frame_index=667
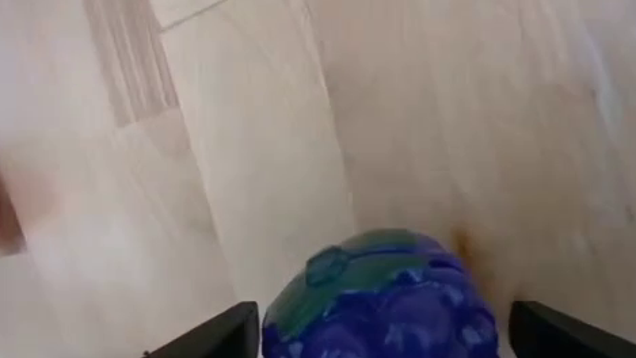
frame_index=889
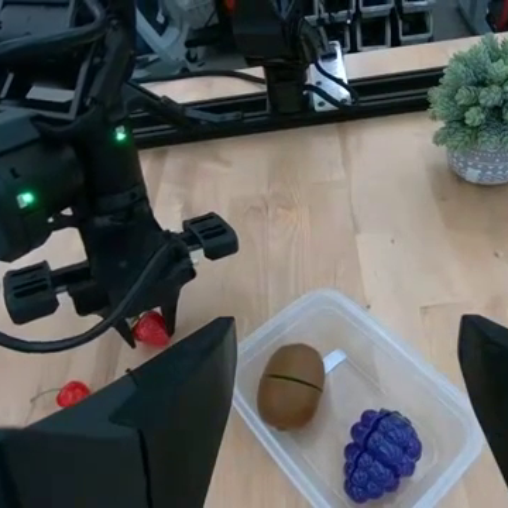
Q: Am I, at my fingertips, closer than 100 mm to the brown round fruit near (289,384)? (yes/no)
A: No.
